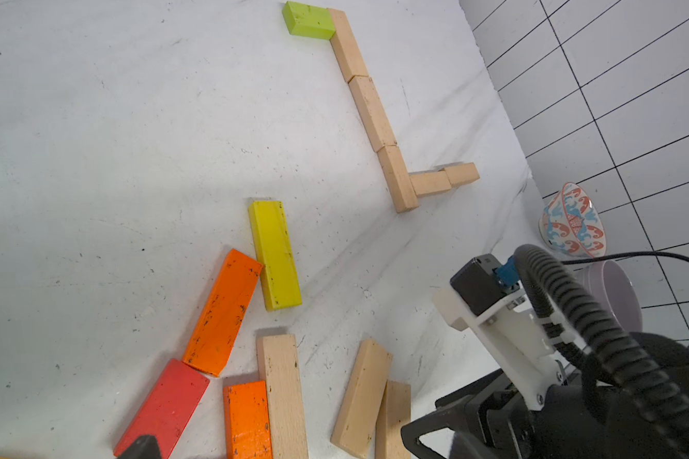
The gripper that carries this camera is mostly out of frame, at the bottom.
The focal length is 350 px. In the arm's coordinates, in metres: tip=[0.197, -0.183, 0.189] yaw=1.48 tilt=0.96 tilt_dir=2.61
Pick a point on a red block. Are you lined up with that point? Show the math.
Red block: at (164, 413)
Going straight down, the gripper lands at: (168, 419)
Gap right in the image ≈ -0.002 m
Gap up in the image ≈ 0.003 m
Image right, in the arm's axes = (cos(yaw), sin(yaw)) = (cos(1.48), sin(1.48)) = (0.091, 0.996)
Image up, in the arm's axes = (-sin(yaw), cos(yaw)) = (-0.996, 0.091)
Move = gap right × image right + gap up × image up = -0.002 × (0.091, 0.996) + 0.003 × (-0.996, 0.091) = (-0.003, -0.002) m
Target = tip + move = (0.197, -0.183) + (-0.003, -0.002) = (0.194, -0.185) m
Distance to move = √((-0.003)² + (-0.002)²) = 0.004 m
Lined up (within 0.02 m)? 0.004 < 0.02, so yes
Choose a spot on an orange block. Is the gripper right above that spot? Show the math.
Orange block: at (247, 415)
Going straight down, the gripper lands at: (168, 419)
Gap right in the image ≈ 0.053 m
Gap up in the image ≈ 0.001 m
Image right, in the arm's axes = (cos(yaw), sin(yaw)) = (cos(1.48), sin(1.48)) = (0.091, 0.996)
Image up, in the arm's axes = (-sin(yaw), cos(yaw)) = (-0.996, 0.091)
Move = gap right × image right + gap up × image up = 0.053 × (0.091, 0.996) + 0.001 × (-0.996, 0.091) = (0.004, 0.053) m
Target = tip + move = (0.197, -0.183) + (0.004, 0.053) = (0.201, -0.130) m
Distance to move = √(0.004² + 0.053²) = 0.053 m
Lined up (within 0.02 m)? 0.053 ≥ 0.02, so no
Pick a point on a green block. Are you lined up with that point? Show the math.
Green block: at (309, 19)
Going straight down, the gripper lands at: (168, 419)
Gap right in the image ≈ 0.106 m
Gap up in the image ≈ 0.391 m
Image right, in the arm's axes = (cos(yaw), sin(yaw)) = (cos(1.48), sin(1.48)) = (0.091, 0.996)
Image up, in the arm's axes = (-sin(yaw), cos(yaw)) = (-0.996, 0.091)
Move = gap right × image right + gap up × image up = 0.106 × (0.091, 0.996) + 0.391 × (-0.996, 0.091) = (-0.380, 0.141) m
Target = tip + move = (0.197, -0.183) + (-0.380, 0.141) = (-0.183, -0.042) m
Distance to move = √((-0.380)² + 0.141²) = 0.405 m
Lined up (within 0.02 m)? 0.405 ≥ 0.02, so no
